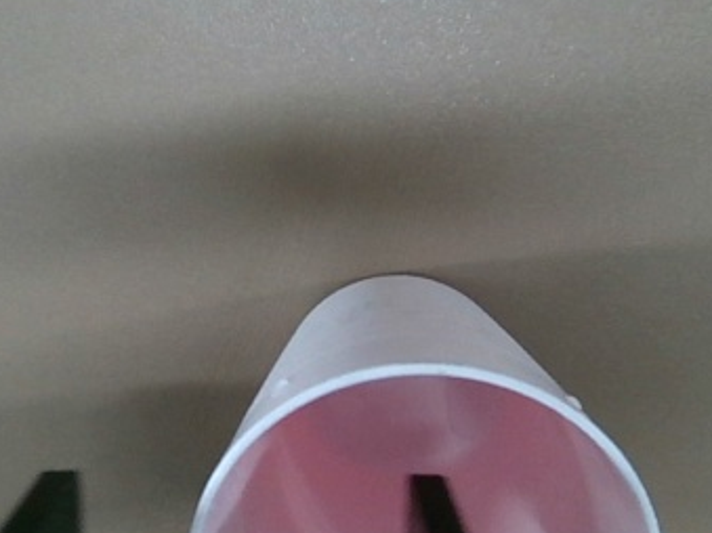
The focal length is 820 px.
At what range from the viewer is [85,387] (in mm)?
210

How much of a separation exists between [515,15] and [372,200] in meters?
0.054

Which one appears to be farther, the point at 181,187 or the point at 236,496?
the point at 181,187

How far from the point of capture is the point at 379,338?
14.1 centimetres

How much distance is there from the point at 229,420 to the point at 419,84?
0.322 ft

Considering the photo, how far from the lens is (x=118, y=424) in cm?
21.3

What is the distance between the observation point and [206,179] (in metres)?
0.195

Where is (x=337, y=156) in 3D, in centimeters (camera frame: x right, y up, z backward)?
(-0.5, 2.7, -19.4)

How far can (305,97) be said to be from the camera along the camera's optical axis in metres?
0.190

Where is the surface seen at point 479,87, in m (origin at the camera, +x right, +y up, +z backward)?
(0.029, 0.042, -0.190)

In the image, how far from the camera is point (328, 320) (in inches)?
6.87

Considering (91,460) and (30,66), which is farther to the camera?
(91,460)

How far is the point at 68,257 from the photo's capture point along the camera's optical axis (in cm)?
20.0

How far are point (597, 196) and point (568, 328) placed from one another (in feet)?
0.111

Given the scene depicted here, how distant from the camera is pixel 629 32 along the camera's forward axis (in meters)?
0.188

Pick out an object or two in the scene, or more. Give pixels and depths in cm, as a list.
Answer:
- pink cup (341, 531): 19.0 cm

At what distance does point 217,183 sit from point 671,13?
11.2 centimetres

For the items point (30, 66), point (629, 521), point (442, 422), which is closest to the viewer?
point (629, 521)
